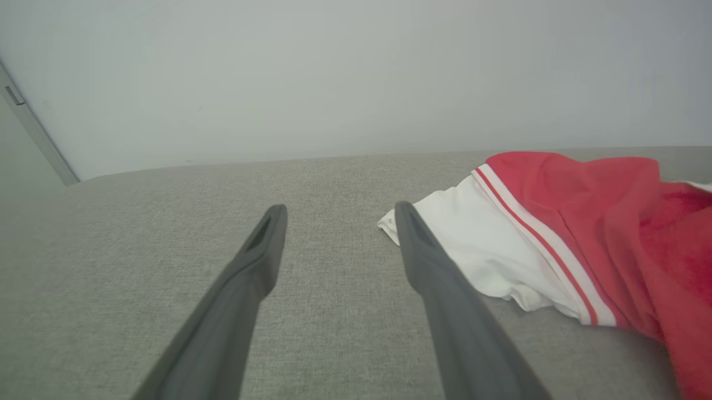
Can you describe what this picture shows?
Two dark gripper fingers reach over a grey fabric-like surface with a crumpled red and white cloth on the right and a pale wall behind.
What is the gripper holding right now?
Nothing; its fingers are open and empty
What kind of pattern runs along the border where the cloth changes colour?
Red and white stripes
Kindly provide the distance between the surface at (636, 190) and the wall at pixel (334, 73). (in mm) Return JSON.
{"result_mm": 436}
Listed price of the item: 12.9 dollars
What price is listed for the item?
12.9 dollars
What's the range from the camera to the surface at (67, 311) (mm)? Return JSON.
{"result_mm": 186}
